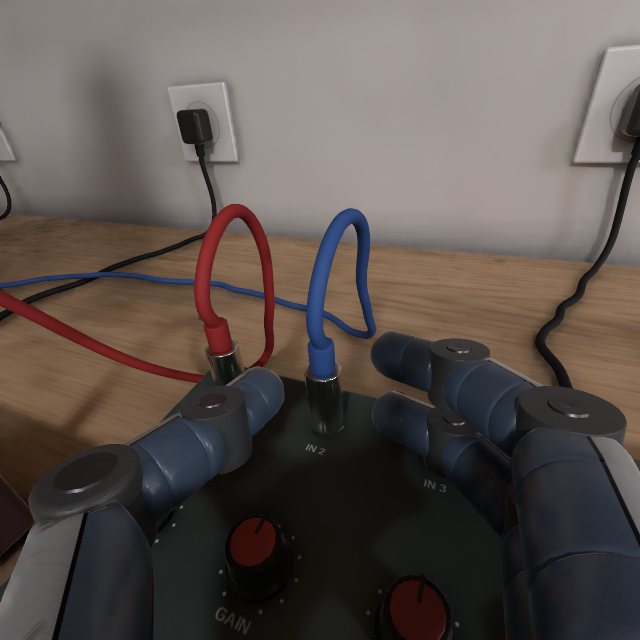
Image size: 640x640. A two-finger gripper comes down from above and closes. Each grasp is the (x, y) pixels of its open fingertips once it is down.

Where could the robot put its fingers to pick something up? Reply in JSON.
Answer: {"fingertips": [[189, 602], [322, 527]]}

